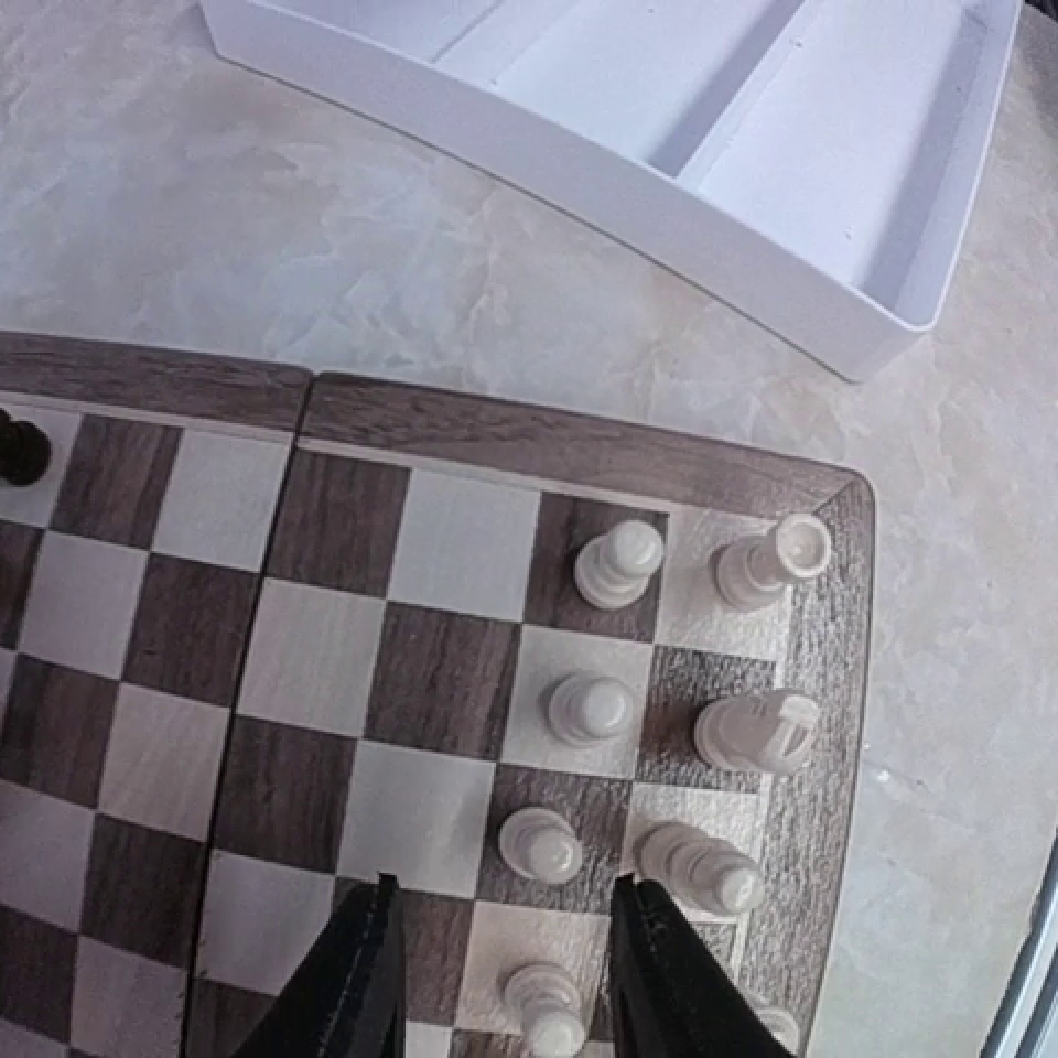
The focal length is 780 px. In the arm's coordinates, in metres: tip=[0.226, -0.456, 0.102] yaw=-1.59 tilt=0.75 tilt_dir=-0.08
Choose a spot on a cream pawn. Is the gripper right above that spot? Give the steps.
Cream pawn: pixel (545, 1008)
Spot straight below the gripper: (490, 856)
Offset right in the picture ≈ 0.010 m
Offset up in the picture ≈ -0.029 m
Picture right, in the arm's axes = (cos(yaw), sin(yaw)) = (cos(-1.59), sin(-1.59)) = (-0.019, -1.000)
Picture up, in the arm's axes = (-sin(yaw), cos(yaw)) = (1.000, -0.019)
Move = offset right * picture right + offset up * picture up = 0.010 * (-0.019, -1.000) + (-0.029) * (1.000, -0.019) = (-0.029, -0.009) m
Target = tip + move = (0.226, -0.456) + (-0.029, -0.009) = (0.197, -0.465) m
Length of the move = sqrt((-0.029)^2 + (-0.009)^2) = 0.030 m
Lined up (within 0.02 m)? 0.030 >= 0.02, so no
